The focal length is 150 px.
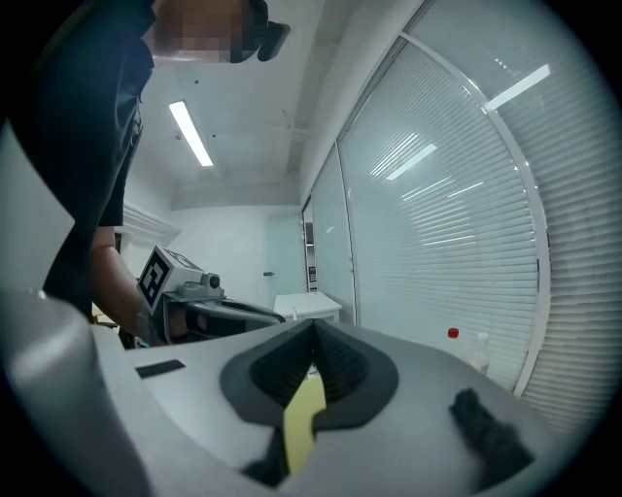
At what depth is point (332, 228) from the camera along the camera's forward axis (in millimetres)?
1589

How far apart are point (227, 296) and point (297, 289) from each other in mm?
1484

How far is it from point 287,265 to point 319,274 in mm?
1169

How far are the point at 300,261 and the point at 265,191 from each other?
71.09 inches

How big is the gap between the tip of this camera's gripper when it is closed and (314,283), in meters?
3.231

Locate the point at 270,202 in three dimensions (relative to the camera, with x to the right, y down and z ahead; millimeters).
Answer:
(-985, -1016, 3187)

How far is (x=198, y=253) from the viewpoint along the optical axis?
2614mm

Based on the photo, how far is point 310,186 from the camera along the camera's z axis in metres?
2.343

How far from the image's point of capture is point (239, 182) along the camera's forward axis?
304.7 centimetres

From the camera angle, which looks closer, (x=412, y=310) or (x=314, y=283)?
(x=412, y=310)

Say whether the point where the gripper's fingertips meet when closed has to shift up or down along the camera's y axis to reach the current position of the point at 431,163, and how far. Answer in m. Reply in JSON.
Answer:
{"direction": "up", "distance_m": 0.420}

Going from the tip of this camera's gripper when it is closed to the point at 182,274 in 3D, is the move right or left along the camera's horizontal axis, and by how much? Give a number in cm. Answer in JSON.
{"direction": "left", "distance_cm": 15.2}

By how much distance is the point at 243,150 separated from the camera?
246.4cm

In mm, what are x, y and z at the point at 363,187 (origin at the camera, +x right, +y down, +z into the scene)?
(371, -439, 1014)

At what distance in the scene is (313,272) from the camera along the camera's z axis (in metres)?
3.280

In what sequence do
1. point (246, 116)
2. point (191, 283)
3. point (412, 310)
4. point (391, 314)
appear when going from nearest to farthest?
point (191, 283) < point (412, 310) < point (391, 314) < point (246, 116)

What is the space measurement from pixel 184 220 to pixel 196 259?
947mm

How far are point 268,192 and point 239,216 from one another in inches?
34.23

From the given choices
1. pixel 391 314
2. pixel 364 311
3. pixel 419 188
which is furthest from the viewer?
pixel 364 311

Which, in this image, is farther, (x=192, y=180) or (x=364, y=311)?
(x=192, y=180)

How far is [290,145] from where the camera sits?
2.430 m

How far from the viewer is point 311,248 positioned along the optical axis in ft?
10.938

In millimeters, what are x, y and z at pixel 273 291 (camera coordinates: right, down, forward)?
(-849, 944, 2954)

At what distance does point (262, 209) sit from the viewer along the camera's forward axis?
10.232ft

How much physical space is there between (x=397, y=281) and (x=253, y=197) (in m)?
3.262

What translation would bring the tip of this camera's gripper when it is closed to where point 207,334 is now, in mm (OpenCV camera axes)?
(-103, 37, 12)

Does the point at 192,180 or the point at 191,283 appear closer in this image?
the point at 191,283
